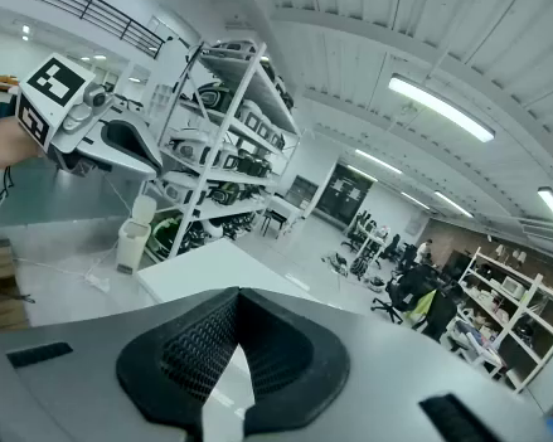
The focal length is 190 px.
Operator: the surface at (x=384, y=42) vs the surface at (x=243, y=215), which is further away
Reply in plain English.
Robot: That would be the surface at (x=243, y=215).
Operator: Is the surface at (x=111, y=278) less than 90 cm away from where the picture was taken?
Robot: no
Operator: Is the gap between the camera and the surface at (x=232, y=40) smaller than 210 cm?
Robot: yes
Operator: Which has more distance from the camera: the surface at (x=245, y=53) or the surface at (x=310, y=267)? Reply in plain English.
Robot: The surface at (x=310, y=267) lies farther out.
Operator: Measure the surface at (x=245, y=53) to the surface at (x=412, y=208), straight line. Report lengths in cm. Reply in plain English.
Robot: approx 695.7 cm
